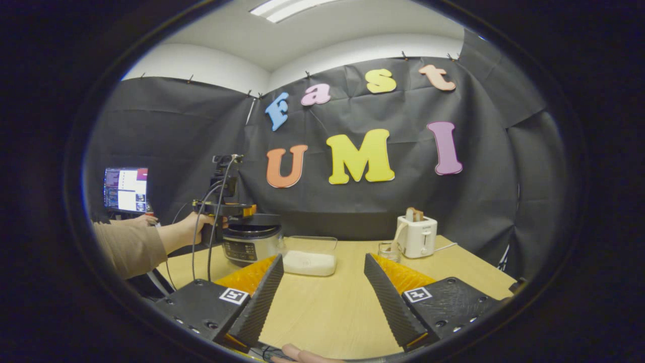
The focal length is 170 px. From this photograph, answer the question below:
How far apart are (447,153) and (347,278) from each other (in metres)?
0.802

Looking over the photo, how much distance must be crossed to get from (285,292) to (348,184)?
671mm

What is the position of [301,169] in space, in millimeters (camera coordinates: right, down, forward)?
(-118, -195, 1021)

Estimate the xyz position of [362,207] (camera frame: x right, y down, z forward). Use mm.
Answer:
(218, 66, 842)

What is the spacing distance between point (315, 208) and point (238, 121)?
1.133 metres

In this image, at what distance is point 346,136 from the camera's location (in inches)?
35.09

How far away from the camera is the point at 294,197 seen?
1.020 metres

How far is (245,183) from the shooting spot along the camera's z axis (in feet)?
3.811

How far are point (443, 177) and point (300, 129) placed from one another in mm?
939

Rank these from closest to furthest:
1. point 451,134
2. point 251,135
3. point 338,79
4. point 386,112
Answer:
point 451,134 → point 386,112 → point 338,79 → point 251,135

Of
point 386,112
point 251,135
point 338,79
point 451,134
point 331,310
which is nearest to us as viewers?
point 331,310

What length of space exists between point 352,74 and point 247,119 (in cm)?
101.3

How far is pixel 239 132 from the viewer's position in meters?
1.238

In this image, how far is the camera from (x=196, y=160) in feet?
3.129

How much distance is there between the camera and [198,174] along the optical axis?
0.968 metres

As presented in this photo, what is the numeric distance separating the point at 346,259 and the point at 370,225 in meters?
0.277

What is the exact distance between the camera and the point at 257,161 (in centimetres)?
116.7

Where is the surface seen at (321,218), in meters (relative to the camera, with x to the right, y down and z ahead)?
(0.007, 0.136, 0.934)

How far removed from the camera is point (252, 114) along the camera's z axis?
1276 mm

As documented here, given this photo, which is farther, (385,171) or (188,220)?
(385,171)

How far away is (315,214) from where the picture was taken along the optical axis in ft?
3.112

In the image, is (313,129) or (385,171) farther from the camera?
(313,129)
